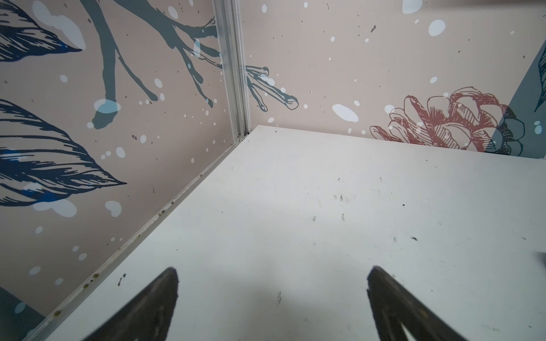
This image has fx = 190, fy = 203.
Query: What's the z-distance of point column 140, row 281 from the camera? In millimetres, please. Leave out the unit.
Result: 206
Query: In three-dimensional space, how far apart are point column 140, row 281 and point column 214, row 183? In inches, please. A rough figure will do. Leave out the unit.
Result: 6
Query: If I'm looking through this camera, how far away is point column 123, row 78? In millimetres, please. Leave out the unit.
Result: 265
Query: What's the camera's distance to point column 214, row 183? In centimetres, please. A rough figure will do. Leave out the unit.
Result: 34
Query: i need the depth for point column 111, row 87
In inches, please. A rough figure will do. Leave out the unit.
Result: 10
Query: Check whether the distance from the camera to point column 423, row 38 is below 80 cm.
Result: yes
